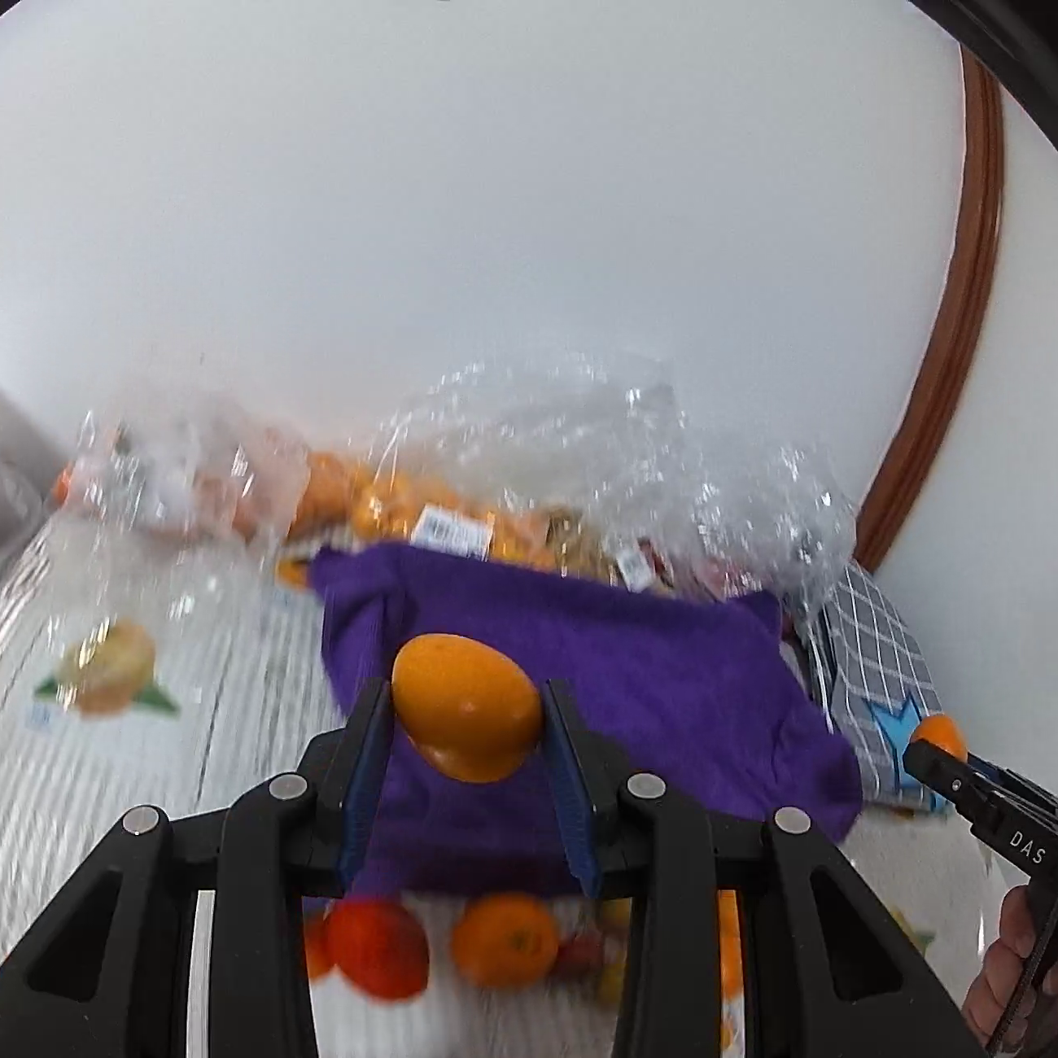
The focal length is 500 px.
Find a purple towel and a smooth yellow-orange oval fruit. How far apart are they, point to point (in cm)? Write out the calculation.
Purple towel: at (652, 676), depth ≈ 34.4 cm
Smooth yellow-orange oval fruit: at (464, 706), depth ≈ 10.5 cm
Gap in the image plane ≈ 14.7 cm
Depth gap = 34.4 - 10.5 = 23.9 cm
Total distance = sqrt(gap in the image plane^2 + depth gap^2) = sqrt(14.7^2 + 23.9^2) = 28.1 cm
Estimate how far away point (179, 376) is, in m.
0.378
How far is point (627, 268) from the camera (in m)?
0.384
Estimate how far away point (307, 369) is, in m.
0.398
